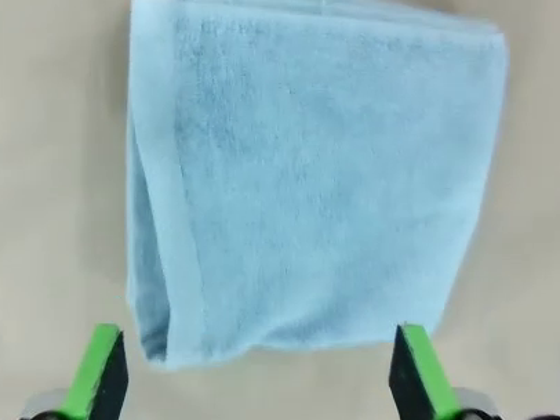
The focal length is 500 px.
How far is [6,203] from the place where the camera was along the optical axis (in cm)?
21.8

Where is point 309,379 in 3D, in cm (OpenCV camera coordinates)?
(1.9, 10.3, 29.4)

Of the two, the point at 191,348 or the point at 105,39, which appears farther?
the point at 191,348

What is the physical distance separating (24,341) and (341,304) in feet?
0.578

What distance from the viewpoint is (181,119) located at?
20.4 centimetres

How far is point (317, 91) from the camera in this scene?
0.208 meters

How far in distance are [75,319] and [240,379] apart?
4.02 inches

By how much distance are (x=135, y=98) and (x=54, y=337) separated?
0.473 feet

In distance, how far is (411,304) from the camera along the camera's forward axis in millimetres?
265

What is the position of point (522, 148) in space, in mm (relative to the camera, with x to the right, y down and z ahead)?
(140, -34, 264)

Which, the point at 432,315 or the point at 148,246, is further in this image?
the point at 432,315

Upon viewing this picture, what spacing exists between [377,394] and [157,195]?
0.660 feet

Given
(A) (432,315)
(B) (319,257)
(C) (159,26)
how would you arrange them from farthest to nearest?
(A) (432,315)
(B) (319,257)
(C) (159,26)

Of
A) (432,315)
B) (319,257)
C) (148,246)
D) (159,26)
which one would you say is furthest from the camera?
(432,315)

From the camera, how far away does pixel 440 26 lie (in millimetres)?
207

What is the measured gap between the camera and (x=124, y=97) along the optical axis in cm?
21.2

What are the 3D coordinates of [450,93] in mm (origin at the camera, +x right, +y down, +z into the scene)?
(79, -53, 217)

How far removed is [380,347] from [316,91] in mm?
167

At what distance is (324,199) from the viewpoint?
0.756 feet

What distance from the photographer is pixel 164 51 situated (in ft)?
0.631

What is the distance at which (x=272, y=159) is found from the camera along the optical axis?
21.8 centimetres

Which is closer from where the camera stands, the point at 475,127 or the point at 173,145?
the point at 173,145

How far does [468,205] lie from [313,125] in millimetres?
94
